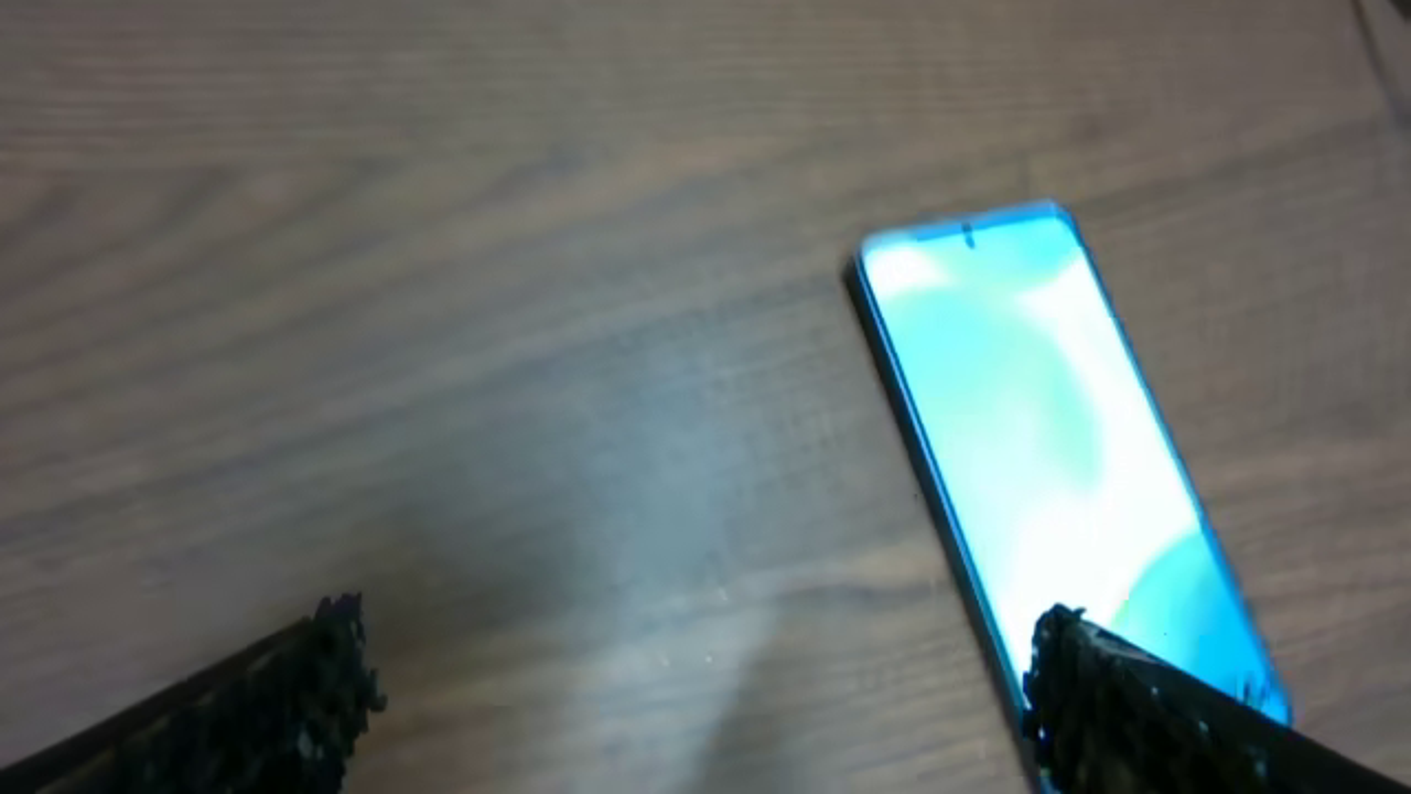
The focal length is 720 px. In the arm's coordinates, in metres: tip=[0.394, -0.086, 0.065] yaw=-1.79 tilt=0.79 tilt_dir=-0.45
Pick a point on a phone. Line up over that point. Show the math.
Phone: at (1054, 484)
Spot straight below the gripper: (630, 640)
Gap right in the image ≈ 0.110 m
Gap up in the image ≈ 0.040 m
Image right, in the arm's axes = (cos(yaw), sin(yaw)) = (cos(-1.79), sin(-1.79)) = (-0.217, -0.976)
Image up, in the arm's axes = (-sin(yaw), cos(yaw)) = (0.976, -0.217)
Move = gap right * image right + gap up * image up = 0.110 * (-0.217, -0.976) + 0.040 * (0.976, -0.217) = (0.015, -0.116) m
Target = tip + move = (0.394, -0.086) + (0.015, -0.116) = (0.409, -0.202) m
Length of the move = sqrt(0.015^2 + (-0.116)^2) = 0.117 m
Lined up before the move (within 0.02 m)? 0.117 >= 0.02, so no
